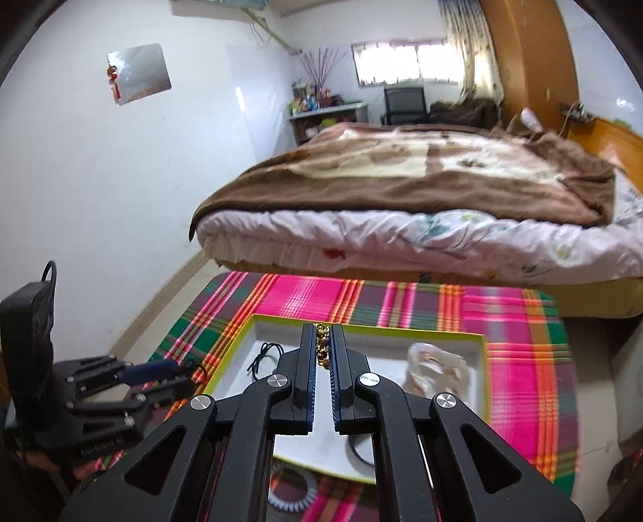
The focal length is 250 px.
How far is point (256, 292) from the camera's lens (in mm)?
390

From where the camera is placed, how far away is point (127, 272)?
1047 mm

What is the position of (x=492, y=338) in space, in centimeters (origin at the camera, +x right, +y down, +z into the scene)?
(20.3, 8.1, 23.0)

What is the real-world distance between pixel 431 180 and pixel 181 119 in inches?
58.55

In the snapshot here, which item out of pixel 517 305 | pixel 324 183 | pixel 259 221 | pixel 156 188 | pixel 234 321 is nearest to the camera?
pixel 517 305

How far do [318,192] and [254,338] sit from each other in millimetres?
559

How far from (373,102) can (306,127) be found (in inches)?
30.54

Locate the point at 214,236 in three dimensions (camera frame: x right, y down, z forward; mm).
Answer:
(-356, -113, 781)

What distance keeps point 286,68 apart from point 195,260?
2244 mm

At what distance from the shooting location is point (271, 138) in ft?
6.655

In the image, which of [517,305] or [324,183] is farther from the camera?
[324,183]

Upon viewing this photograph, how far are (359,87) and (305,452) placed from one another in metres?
2.907

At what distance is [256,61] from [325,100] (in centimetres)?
87.6

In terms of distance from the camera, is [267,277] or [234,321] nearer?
[234,321]

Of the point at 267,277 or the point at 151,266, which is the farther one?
the point at 151,266

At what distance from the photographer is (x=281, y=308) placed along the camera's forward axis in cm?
35.0

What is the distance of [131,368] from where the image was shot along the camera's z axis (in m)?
0.153

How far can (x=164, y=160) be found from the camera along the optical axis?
1154 mm

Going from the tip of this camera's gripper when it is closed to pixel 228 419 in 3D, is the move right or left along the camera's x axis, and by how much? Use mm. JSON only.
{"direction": "left", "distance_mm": 29}

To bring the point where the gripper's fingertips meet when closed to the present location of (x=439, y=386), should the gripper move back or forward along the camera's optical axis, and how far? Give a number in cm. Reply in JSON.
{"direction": "forward", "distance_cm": 5.2}

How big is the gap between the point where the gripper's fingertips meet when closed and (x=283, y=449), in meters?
0.155

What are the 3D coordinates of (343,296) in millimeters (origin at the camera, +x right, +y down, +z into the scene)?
(33, 38, 342)

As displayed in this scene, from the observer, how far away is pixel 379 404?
0.065 meters

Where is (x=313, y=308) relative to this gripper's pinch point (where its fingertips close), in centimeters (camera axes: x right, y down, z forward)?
(-0.9, 1.7, 20.8)

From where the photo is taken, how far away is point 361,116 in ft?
6.980

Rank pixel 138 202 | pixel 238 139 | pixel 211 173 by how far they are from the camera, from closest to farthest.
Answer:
pixel 138 202 → pixel 211 173 → pixel 238 139

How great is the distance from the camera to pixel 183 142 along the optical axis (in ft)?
4.087
